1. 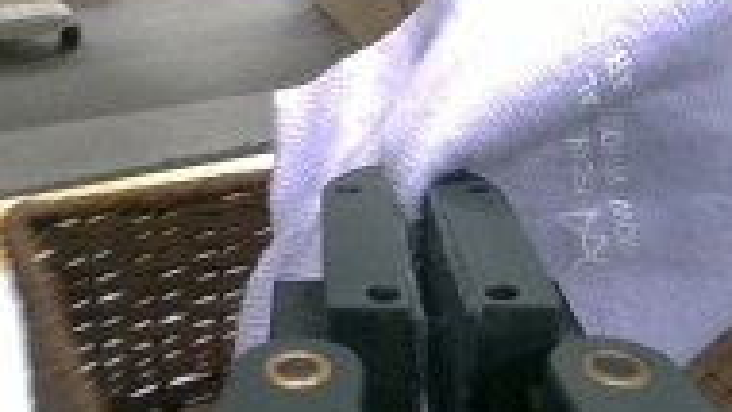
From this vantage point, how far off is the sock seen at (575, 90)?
The distance between the camera and the sock seen at (575, 90) comes out to 0.11 metres.
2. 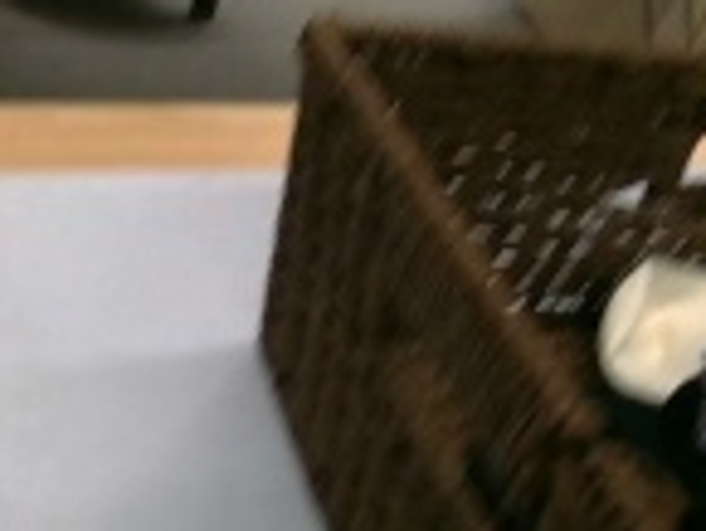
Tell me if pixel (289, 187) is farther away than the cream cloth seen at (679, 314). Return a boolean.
False
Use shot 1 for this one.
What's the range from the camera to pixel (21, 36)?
The camera is separated from pixel (21, 36) by 1.88 metres.
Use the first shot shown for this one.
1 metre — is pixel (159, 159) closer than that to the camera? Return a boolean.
False
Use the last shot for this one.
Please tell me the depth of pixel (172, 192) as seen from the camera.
The estimated depth of pixel (172, 192) from the camera is 0.46 metres.
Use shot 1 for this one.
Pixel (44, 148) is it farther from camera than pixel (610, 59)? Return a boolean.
True
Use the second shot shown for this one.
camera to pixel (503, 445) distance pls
The estimated depth of pixel (503, 445) from the camera is 0.21 metres.
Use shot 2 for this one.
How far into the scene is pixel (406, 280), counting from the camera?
The z-distance from the camera to pixel (406, 280) is 0.26 metres.
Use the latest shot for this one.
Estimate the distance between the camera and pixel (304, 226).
The depth of pixel (304, 226) is 0.33 metres.
